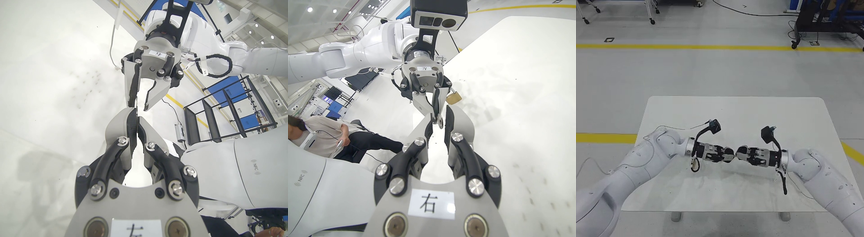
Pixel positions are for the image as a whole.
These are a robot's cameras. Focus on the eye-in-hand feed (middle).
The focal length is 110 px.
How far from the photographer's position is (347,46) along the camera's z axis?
0.305 metres

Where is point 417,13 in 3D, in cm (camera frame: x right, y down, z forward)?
(-1.6, -11.1, 11.3)

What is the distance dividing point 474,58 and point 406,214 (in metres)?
0.488

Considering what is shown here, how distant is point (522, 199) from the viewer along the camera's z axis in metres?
0.139

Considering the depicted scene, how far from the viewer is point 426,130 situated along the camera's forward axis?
0.330 feet

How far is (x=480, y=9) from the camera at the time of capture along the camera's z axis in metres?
2.944

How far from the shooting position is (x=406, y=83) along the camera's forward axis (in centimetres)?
16.9

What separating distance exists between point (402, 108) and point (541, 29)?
230.1 cm

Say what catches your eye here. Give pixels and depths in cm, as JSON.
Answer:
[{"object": "lock", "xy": [454, 97], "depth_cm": 33.0}, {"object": "key", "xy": [440, 122], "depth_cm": 14.5}]

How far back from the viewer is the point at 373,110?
3.455 meters

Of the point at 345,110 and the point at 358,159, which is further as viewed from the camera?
the point at 345,110

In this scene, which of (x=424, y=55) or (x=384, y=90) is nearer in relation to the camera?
(x=424, y=55)

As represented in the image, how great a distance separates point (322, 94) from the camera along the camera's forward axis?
4396 mm

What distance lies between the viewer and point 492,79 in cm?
29.9

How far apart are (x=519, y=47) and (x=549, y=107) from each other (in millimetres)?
229

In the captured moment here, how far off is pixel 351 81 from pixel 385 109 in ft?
11.163

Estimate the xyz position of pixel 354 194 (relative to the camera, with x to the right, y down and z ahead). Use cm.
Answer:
(-22.6, 23.2, 29.2)

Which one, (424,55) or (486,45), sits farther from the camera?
(486,45)
